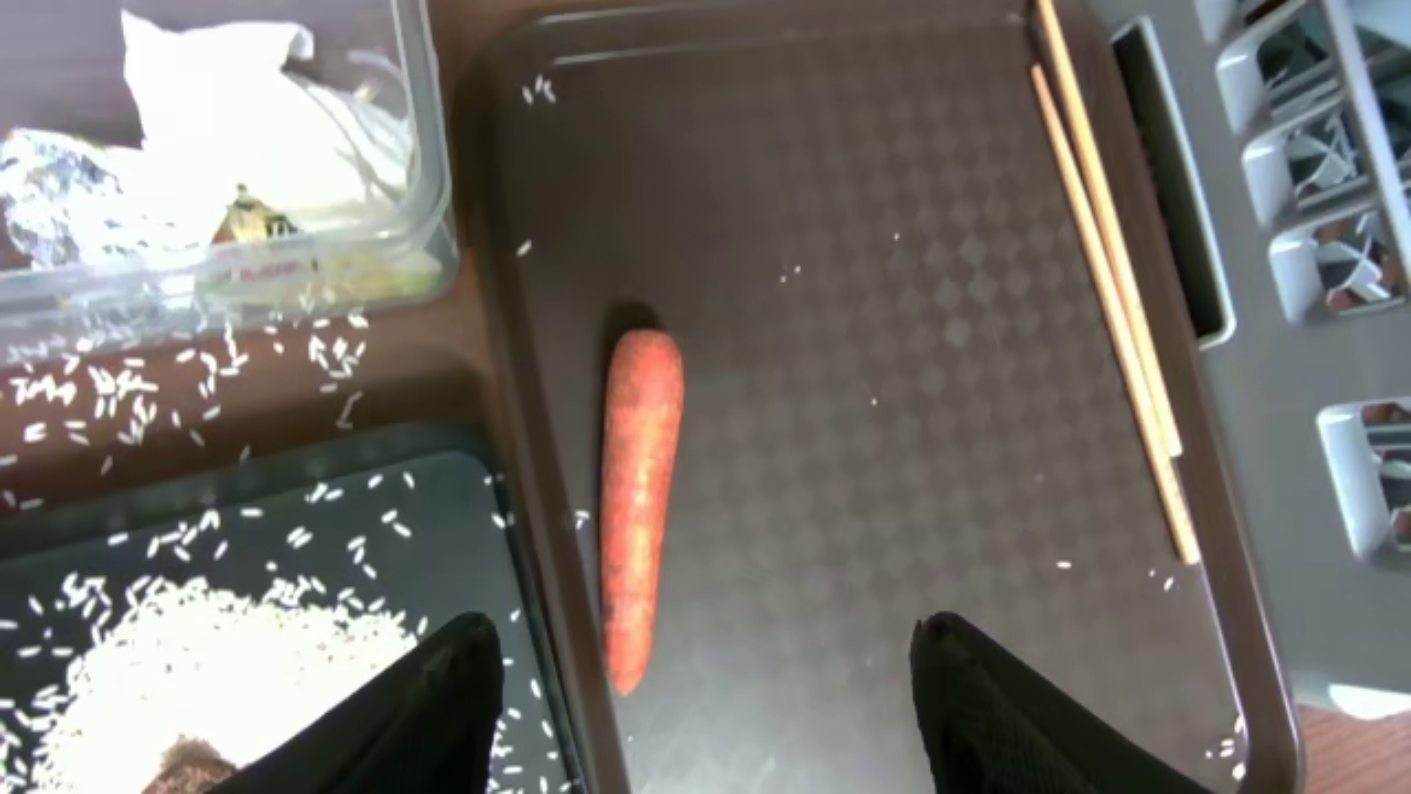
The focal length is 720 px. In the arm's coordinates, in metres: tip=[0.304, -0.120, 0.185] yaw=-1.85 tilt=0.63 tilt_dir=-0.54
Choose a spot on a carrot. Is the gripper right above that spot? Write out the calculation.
Carrot: at (644, 373)
Spot straight below the gripper: (619, 555)
Offset right in the image ≈ 0.007 m
Offset up in the image ≈ 0.066 m
Image right, in the arm's axes = (cos(yaw), sin(yaw)) = (cos(-1.85), sin(-1.85)) = (-0.276, -0.961)
Image up, in the arm's axes = (-sin(yaw), cos(yaw)) = (0.961, -0.276)
Move = offset right * image right + offset up * image up = 0.007 * (-0.276, -0.961) + 0.066 * (0.961, -0.276) = (0.061, -0.025) m
Goal = tip + move = (0.304, -0.120) + (0.061, -0.025) = (0.365, -0.145) m
Length of the move = sqrt(0.061^2 + (-0.025)^2) = 0.066 m
Lined up (within 0.02 m)? 0.066 >= 0.02, so no
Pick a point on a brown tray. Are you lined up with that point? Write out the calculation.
Brown tray: at (777, 188)
Spot straight below the gripper: (619, 555)
Offset right in the image ≈ 0.064 m
Offset up in the image ≈ 0.154 m
Image right, in the arm's axes = (cos(yaw), sin(yaw)) = (cos(-1.85), sin(-1.85)) = (-0.276, -0.961)
Image up, in the arm's axes = (-sin(yaw), cos(yaw)) = (0.961, -0.276)
Move = offset right * image right + offset up * image up = 0.064 * (-0.276, -0.961) + 0.154 * (0.961, -0.276) = (0.130, -0.104) m
Goal = tip + move = (0.304, -0.120) + (0.130, -0.104) = (0.434, -0.224) m
Length of the move = sqrt(0.130^2 + (-0.104)^2) = 0.166 m
Lined up (within 0.02 m)? 0.166 >= 0.02, so no
